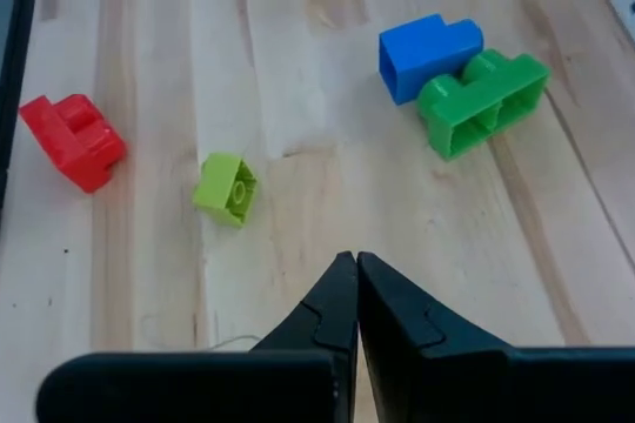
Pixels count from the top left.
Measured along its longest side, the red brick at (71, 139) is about 68mm.
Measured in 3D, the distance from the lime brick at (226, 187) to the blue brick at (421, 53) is 133mm.
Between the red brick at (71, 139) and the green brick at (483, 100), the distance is 241mm.
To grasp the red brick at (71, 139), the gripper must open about 43mm.
